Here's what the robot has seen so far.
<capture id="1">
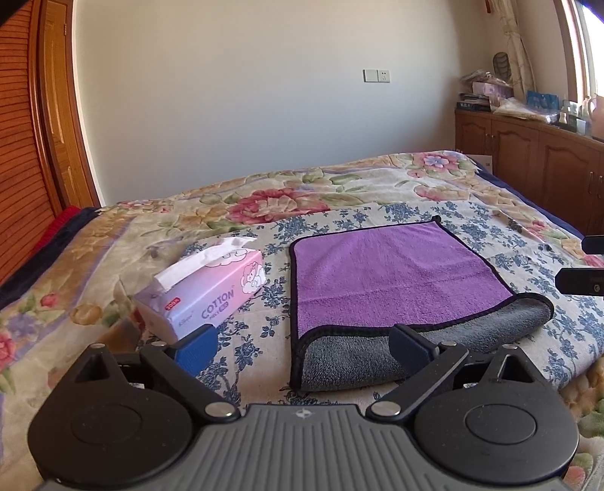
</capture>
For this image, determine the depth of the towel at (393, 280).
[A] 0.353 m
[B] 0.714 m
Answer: A
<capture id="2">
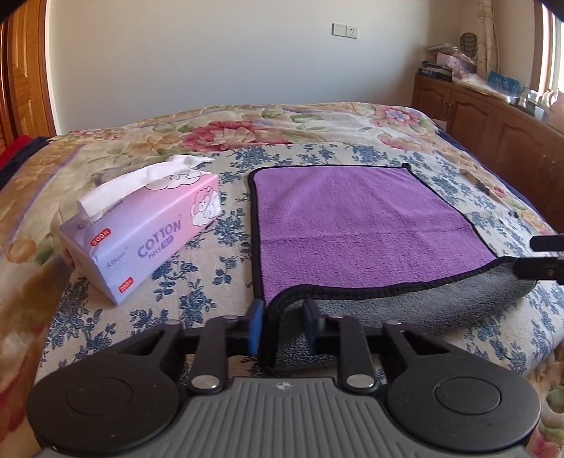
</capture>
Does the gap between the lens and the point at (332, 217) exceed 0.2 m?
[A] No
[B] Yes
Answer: B
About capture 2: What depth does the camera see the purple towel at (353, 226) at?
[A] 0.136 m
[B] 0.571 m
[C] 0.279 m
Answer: C
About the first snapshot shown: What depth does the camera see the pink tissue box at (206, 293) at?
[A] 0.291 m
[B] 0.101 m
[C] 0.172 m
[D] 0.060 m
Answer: A
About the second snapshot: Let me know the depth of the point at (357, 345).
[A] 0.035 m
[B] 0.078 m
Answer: B
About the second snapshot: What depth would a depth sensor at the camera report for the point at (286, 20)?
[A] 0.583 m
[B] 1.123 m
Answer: B
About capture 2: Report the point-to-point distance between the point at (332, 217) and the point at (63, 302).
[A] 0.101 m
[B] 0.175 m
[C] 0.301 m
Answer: C
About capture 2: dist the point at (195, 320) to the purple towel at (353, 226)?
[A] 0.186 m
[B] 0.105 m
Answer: A
